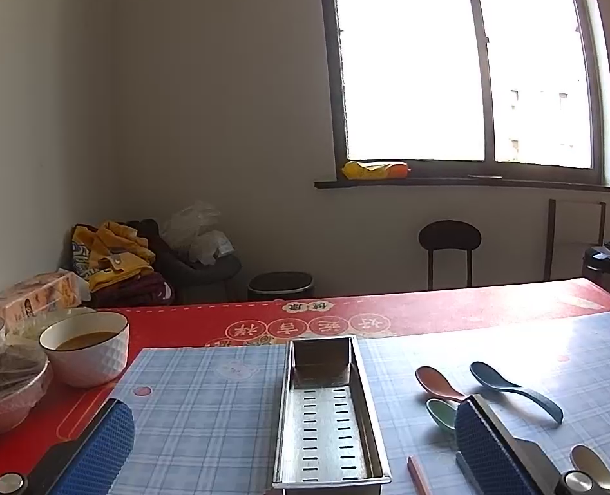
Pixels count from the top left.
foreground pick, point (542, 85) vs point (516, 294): point (516, 294)
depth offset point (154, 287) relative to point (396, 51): -0.52m
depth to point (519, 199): 1.51m
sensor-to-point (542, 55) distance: 1.53m
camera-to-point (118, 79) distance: 1.39m
